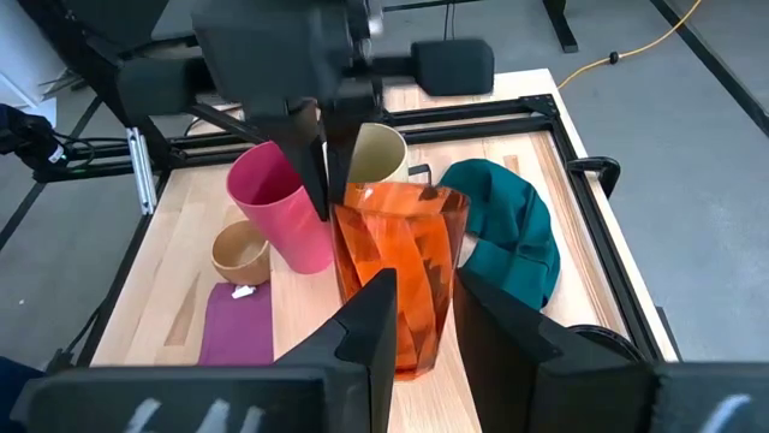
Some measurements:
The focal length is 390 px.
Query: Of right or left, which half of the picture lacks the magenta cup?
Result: right
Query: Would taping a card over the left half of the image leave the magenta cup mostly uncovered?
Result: no
